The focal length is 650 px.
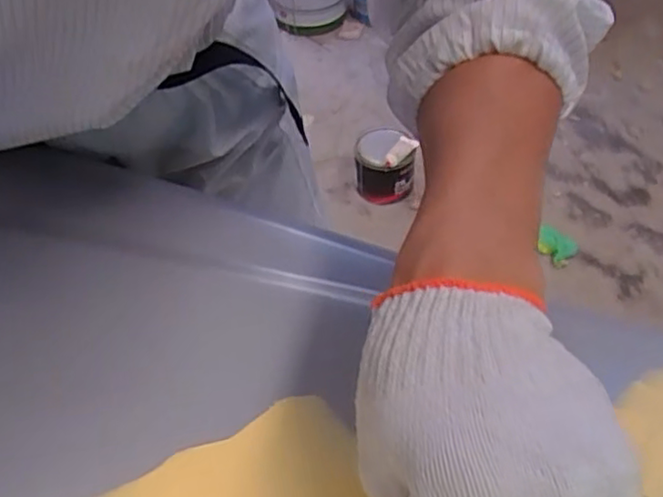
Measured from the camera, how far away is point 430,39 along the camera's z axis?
0.320 meters

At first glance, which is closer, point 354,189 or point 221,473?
point 221,473

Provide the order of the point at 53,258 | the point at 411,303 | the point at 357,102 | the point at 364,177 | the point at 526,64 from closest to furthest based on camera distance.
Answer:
the point at 411,303 < the point at 526,64 < the point at 53,258 < the point at 364,177 < the point at 357,102

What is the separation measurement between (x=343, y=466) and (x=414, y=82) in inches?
7.64

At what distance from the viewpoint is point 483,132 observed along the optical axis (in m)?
0.282

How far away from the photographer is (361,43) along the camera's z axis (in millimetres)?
2220

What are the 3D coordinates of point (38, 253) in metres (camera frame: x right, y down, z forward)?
(-0.208, 0.004, 0.460)

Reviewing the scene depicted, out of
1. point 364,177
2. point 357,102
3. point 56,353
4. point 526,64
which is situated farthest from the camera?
point 357,102

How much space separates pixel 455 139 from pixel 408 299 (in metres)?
0.084

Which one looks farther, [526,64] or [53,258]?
[53,258]

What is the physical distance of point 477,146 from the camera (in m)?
0.278

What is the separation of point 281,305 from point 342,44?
1.937 m

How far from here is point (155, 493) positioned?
0.996 feet

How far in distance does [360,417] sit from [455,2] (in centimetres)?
21.0

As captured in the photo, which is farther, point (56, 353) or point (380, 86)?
point (380, 86)

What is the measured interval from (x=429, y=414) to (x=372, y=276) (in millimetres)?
214

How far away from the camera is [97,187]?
534mm

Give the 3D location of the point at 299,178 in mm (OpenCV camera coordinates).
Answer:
(-37, -79, 732)

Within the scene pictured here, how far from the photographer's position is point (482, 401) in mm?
200

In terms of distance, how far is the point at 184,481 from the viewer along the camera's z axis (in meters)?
0.309

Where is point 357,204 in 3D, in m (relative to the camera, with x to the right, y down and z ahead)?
(0.068, -0.116, 1.704)

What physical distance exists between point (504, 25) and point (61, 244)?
0.341 metres

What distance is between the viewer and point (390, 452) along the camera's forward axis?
0.207m
